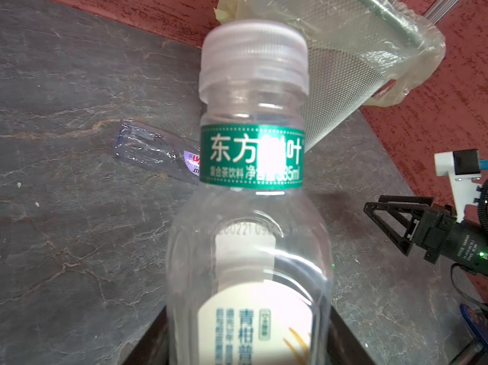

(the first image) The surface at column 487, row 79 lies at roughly 59.7 cm from the camera.
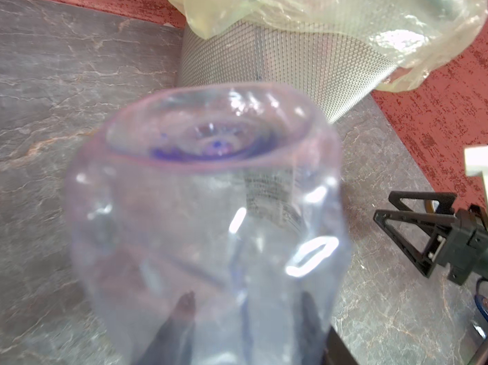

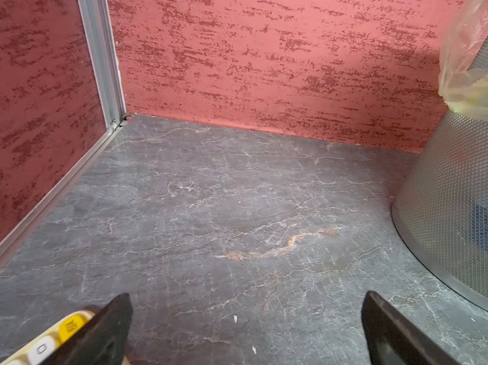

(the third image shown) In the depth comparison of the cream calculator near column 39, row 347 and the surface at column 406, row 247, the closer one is the cream calculator near column 39, row 347.
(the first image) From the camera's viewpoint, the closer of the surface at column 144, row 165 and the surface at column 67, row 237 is the surface at column 67, row 237.
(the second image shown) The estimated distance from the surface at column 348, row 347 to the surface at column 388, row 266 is 16.6 cm.
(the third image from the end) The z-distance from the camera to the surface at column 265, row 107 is 7.0 cm.
